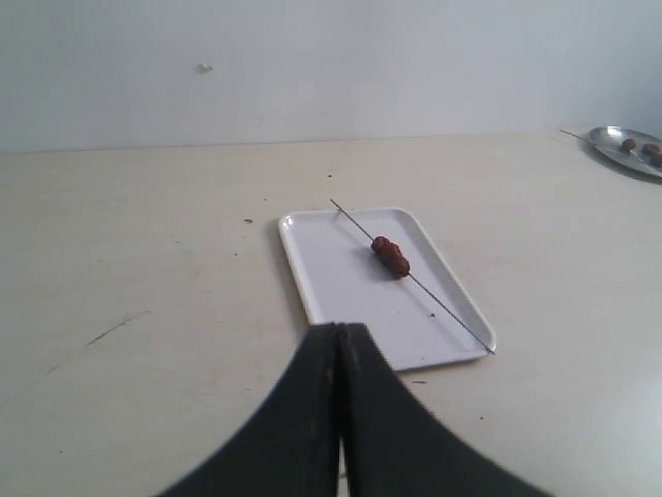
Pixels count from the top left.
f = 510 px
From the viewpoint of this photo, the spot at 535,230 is 74.3 cm away.
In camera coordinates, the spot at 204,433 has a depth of 42.4 cm.
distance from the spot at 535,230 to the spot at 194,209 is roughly 48.1 cm
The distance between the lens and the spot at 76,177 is 68.3 cm.
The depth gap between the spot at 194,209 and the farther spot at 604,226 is 11.6 cm.
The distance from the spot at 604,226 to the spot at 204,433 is 65.4 cm.
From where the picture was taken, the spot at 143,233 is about 61.3 cm away.
